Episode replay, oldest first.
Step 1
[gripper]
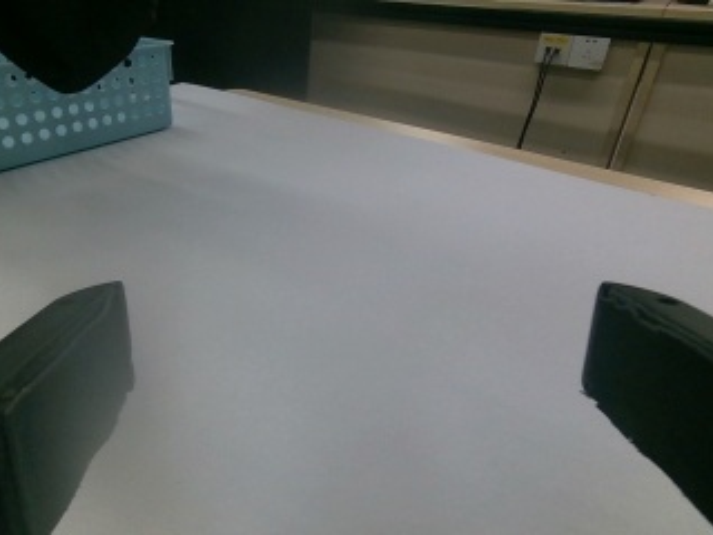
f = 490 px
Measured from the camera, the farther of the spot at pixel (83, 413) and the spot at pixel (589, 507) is the spot at pixel (589, 507).
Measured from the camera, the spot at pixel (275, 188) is 15 inches away.
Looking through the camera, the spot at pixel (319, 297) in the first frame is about 10 inches away.
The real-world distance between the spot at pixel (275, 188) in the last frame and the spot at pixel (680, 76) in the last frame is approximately 51 inches.
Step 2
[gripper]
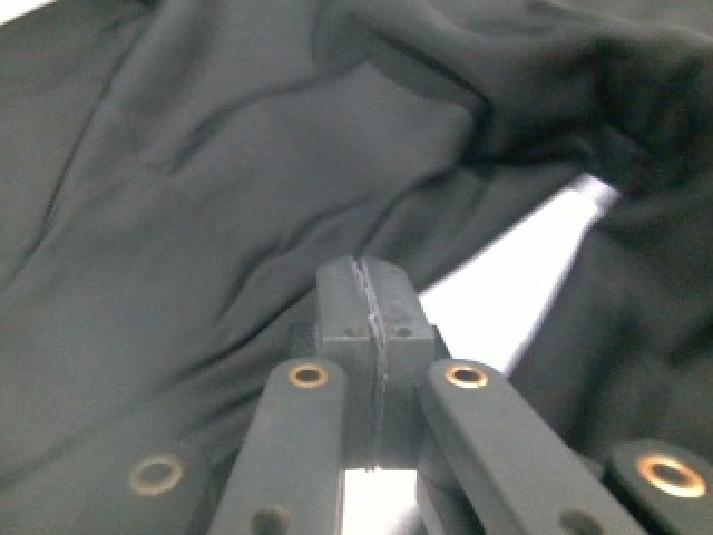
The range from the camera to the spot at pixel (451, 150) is 5 inches.
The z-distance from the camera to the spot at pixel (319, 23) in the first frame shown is 65 inches.
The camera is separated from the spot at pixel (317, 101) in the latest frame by 6 inches.
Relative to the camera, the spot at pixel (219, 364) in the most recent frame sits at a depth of 4 inches.
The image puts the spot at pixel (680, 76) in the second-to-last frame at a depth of 50 inches.
